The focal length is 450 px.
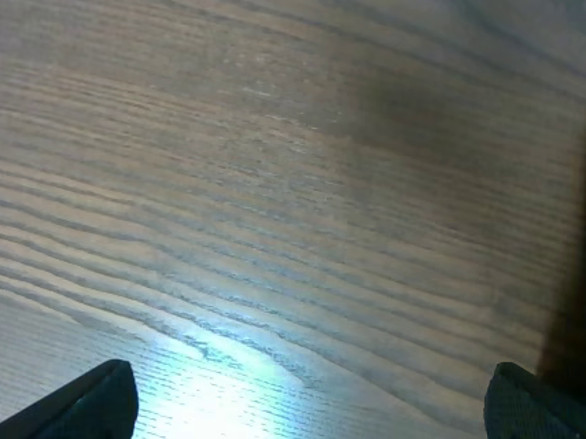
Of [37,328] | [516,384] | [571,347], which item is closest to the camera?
[516,384]

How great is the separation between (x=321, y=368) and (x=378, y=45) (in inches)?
7.34

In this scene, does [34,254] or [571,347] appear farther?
[34,254]

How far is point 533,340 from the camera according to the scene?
9.54 inches

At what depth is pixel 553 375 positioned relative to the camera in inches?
9.48

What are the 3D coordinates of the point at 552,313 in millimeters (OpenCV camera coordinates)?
(145, 53, 242)

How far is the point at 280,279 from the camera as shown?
0.832ft

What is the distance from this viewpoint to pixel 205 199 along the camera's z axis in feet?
0.848

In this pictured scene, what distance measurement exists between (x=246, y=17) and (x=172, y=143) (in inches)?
3.35

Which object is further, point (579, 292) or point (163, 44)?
point (163, 44)

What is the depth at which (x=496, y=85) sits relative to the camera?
24.9 cm

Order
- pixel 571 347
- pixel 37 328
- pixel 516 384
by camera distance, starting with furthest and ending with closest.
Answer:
pixel 37 328, pixel 571 347, pixel 516 384

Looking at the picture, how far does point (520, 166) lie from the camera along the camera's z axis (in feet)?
0.809

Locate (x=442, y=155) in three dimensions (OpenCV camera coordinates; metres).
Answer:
(0.085, -0.036, 0.250)

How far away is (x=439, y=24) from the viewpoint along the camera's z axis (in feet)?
0.831

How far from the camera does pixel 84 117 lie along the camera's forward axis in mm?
266

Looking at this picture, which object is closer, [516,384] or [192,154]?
[516,384]

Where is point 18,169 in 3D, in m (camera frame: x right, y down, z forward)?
(-0.162, -0.030, 0.267)

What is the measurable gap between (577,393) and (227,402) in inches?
7.74

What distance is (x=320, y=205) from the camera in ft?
0.833

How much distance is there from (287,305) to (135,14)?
19.2 cm

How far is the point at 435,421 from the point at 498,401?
7.06 inches

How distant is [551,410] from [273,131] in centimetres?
21.2
